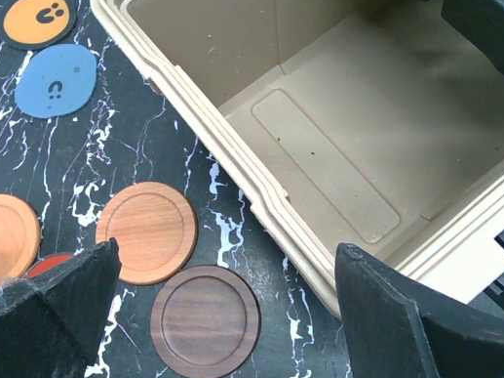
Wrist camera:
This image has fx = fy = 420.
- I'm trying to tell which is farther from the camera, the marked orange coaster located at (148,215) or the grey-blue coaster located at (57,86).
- The grey-blue coaster
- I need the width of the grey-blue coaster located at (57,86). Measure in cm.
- 8.1 centimeters
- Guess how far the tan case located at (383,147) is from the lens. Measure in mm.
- 368 millimeters
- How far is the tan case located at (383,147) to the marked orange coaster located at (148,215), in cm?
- 21.3 centimeters
